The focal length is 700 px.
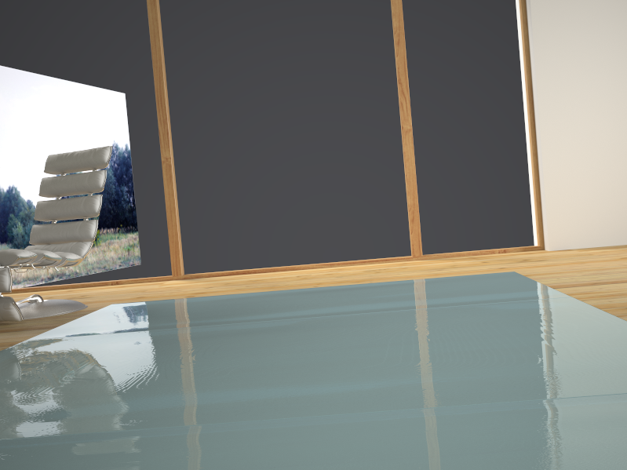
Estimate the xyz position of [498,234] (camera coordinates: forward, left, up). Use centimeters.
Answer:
(533, -143, 1)

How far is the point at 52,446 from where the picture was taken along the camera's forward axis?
1584mm

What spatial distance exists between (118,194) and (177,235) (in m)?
0.57

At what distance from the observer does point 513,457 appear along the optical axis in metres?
1.27

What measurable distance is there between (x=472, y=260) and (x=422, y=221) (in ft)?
1.80

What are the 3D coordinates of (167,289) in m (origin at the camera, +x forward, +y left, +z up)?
(4.80, 1.00, -0.38)

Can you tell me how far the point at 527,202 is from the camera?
5310 mm

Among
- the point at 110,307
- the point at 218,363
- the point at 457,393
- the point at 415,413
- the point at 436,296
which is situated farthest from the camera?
the point at 110,307

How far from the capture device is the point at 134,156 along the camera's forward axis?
5.48 metres

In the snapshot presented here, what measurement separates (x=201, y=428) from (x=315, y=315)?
1532 mm

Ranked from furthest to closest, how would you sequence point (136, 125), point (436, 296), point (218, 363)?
point (136, 125), point (436, 296), point (218, 363)

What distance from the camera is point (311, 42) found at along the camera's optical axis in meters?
5.35

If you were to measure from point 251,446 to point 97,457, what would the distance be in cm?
33

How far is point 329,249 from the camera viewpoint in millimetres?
5419

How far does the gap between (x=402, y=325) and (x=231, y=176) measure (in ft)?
9.95

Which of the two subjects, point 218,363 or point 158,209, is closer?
point 218,363

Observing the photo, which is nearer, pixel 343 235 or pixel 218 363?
pixel 218 363

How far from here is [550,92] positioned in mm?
5115

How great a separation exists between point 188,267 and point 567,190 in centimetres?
296

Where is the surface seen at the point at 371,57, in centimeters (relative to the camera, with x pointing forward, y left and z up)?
(533, -45, 137)

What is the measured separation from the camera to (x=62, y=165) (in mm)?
4478

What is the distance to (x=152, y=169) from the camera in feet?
18.0

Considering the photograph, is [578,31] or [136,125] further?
[136,125]
